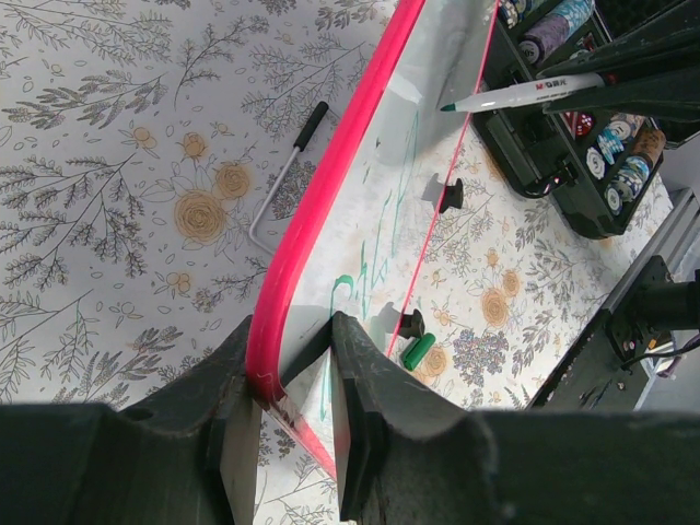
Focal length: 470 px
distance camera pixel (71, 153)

29.8 cm

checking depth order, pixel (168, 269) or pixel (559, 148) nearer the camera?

Pixel (168, 269)

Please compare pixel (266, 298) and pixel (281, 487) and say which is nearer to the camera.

Pixel (266, 298)

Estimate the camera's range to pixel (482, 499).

3.6 cm

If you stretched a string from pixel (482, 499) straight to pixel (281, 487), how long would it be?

34.7 cm

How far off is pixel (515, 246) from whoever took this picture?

55.6 cm

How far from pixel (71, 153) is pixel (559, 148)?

50.3 cm

